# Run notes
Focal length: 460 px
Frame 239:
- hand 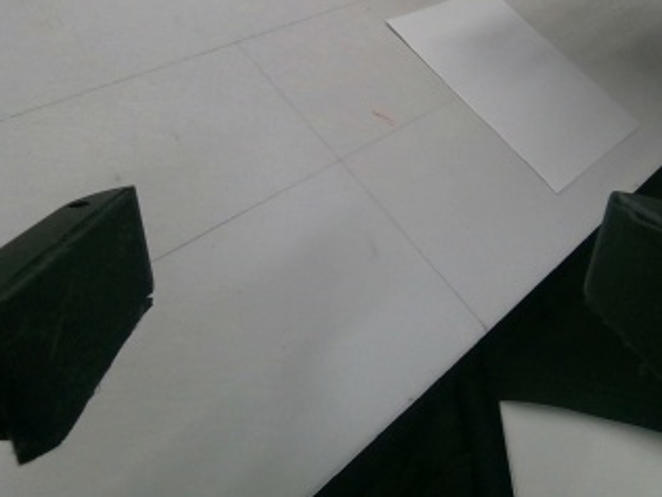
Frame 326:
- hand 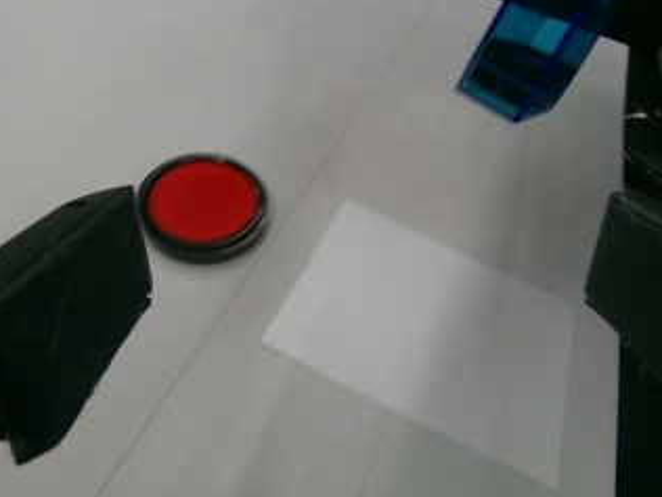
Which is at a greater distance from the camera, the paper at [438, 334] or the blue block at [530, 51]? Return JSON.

{"estimate": "paper"}

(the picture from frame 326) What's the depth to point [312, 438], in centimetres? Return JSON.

{"estimate_cm": 19.6}

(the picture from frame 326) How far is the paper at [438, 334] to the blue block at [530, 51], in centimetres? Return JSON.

{"estimate_cm": 14.2}

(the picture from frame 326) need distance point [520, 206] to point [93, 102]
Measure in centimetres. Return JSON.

{"estimate_cm": 28.6}

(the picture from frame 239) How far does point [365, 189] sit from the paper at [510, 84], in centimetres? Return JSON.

{"estimate_cm": 13.8}

